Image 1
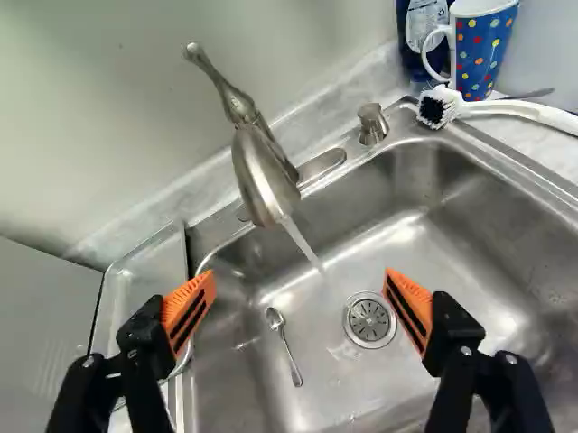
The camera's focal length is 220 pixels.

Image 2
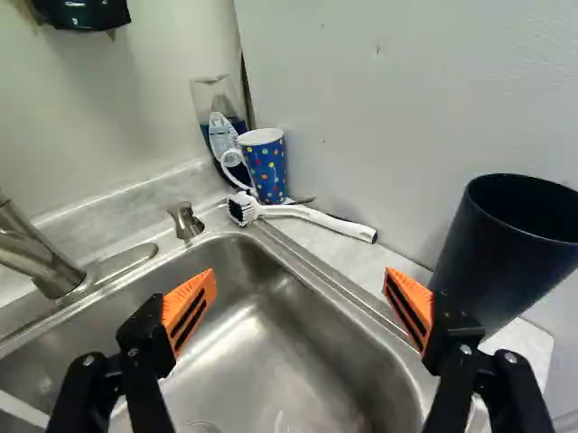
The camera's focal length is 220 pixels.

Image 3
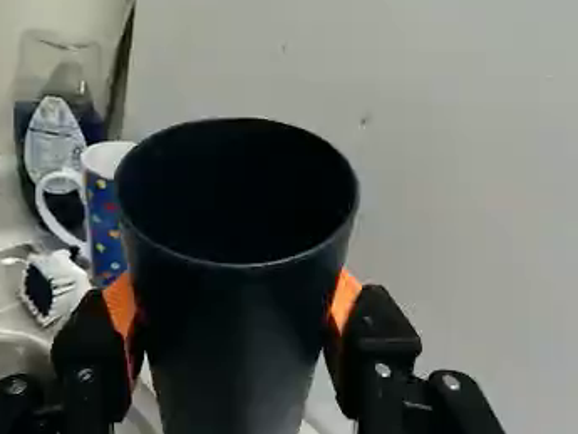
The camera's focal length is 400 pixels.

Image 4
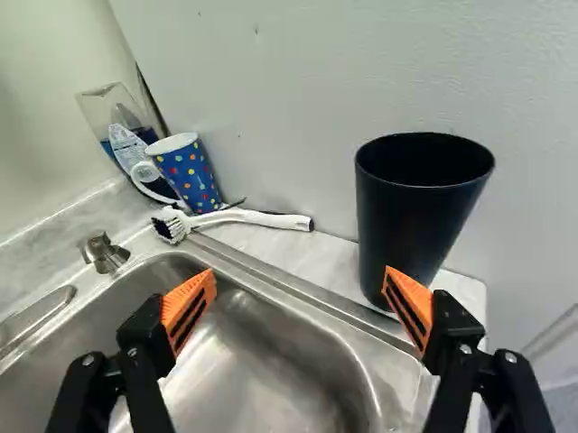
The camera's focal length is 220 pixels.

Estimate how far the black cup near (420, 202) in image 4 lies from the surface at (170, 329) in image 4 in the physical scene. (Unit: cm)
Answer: 16.3 cm
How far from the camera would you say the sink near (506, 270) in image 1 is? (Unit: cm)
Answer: 36.9 cm
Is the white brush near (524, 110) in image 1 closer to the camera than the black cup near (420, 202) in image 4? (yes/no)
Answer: No
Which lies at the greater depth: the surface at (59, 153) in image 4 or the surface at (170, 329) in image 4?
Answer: The surface at (59, 153) in image 4
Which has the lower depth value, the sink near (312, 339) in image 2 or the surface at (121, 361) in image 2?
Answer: The surface at (121, 361) in image 2
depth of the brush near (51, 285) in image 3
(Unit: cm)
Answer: 33.8 cm
